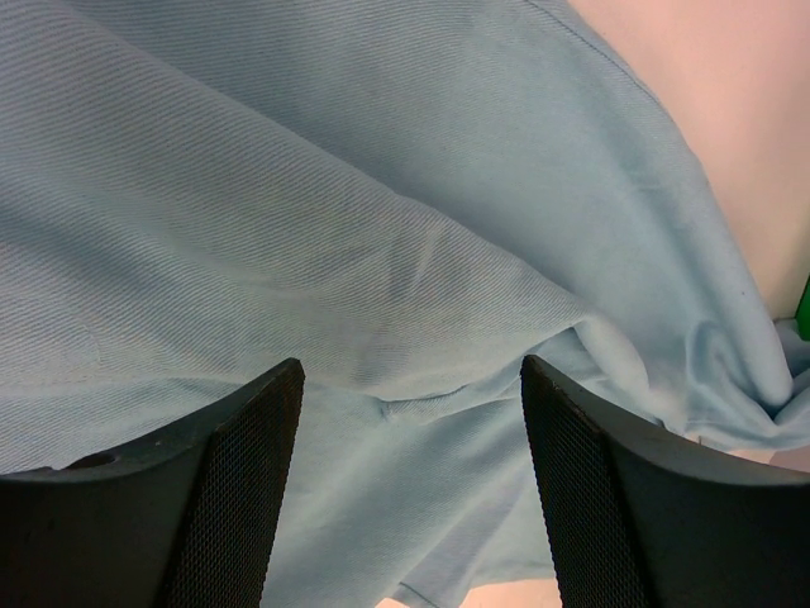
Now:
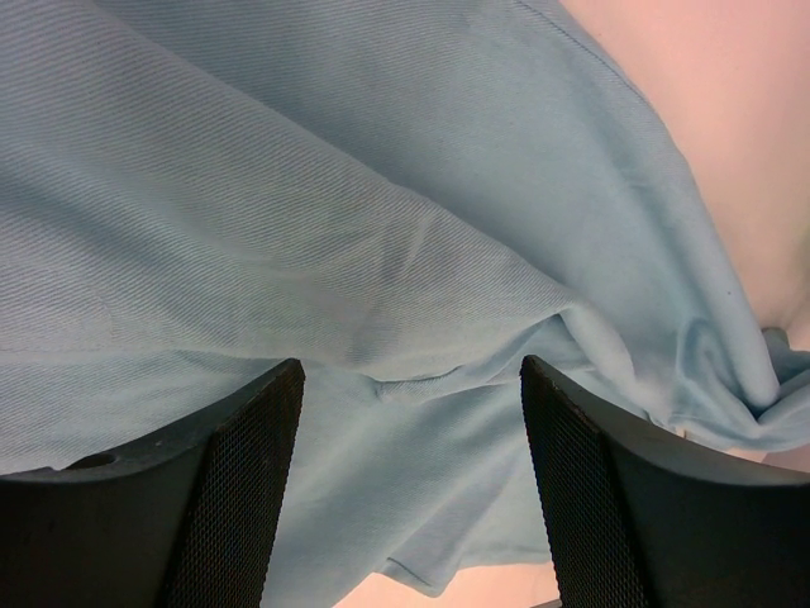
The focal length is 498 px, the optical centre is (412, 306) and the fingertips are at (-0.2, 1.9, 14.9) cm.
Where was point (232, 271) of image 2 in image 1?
[229, 292]
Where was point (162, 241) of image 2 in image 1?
[152, 262]
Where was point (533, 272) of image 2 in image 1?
[546, 284]
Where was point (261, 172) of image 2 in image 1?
[259, 186]
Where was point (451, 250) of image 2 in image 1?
[461, 263]
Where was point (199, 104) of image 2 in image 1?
[189, 114]
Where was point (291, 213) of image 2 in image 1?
[292, 229]
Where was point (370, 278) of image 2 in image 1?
[376, 295]
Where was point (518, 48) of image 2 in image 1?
[524, 49]
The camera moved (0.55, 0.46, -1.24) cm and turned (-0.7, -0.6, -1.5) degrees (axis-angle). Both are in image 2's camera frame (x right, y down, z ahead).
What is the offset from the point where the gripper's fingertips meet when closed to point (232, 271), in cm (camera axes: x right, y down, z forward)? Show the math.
Same point in image 1: (229, 292)
Lens distortion: small
With the camera's turn undone = (229, 292) rotated by (0.7, 0.6, 1.5) degrees = (235, 281)
Shift in y = 281 - 271 = 10 px
Pixels from centre = 281 - 306 = -25 px
Depth = (focal length * move down - pixels from centre * move ahead) / shift = (498 * 0.46 - (-25) * (-1.24)) / 10 = (229.08 - 31) / 10 = 198.08 / 10 = 19.8 cm
Right of the camera = (x - centre x) * depth / focal length = (232 - 412) * 19.8 / 498 = -7.2 cm
Down from the camera = (y - centre y) * depth / focal length = (271 - 306) * 19.8 / 498 = -1.4 cm
Offset = (right, down, depth) - fingertips = (-7.2, -1.4, 19.8) - (-0.2, 1.9, 14.9) = (-7.0, -3.3, 4.9) cm
Would the fingertips close on that exact spot? no
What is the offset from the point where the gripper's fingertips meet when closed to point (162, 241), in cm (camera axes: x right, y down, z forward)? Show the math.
Same point in image 1: (152, 262)
Lens distortion: small
With the camera's turn undone = (152, 262) rotated by (0.7, 0.6, 1.5) degrees = (160, 249)
Shift in y = 249 - 241 = 8 px, too small to triangulate
Estimated depth ≈ 17.9 cm
Right of the camera = (x - centre x) * depth / focal length = (162 - 412) * 17.9 / 498 = -9.0 cm
Down from the camera = (y - centre y) * depth / focal length = (241 - 306) * 17.9 / 498 = -2.3 cm
Offset = (right, down, depth) - fingertips = (-9.0, -2.3, 17.9) - (-0.2, 1.9, 14.9) = (-8.8, -4.2, 3.0) cm
Would the fingertips close on that exact spot? no
